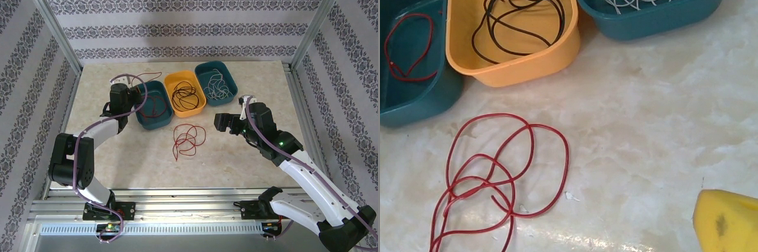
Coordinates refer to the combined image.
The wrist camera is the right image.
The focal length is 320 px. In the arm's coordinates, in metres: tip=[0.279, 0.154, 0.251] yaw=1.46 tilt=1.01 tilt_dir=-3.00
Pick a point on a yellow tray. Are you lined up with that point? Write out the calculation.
Yellow tray: pixel (518, 69)
Going straight down, the gripper lands at: (631, 245)
Error right in the picture ≈ -0.090 m
Error up in the picture ≈ 0.175 m
Picture right, in the arm's axes = (cos(yaw), sin(yaw)) = (cos(1.46), sin(1.46)) = (0.111, 0.994)
Picture up, in the arm's axes = (-sin(yaw), cos(yaw)) = (-0.994, 0.111)
Move = error right * picture right + error up * picture up = -0.090 * (0.111, 0.994) + 0.175 * (-0.994, 0.111) = (-0.184, -0.070) m
Goal = tip + move = (0.279, 0.154) + (-0.184, -0.070) = (0.095, 0.084) m
Distance to move = sqrt((-0.184)^2 + (-0.070)^2) = 0.197 m
Lined up (within 0.02 m)? 0.197 >= 0.02, so no
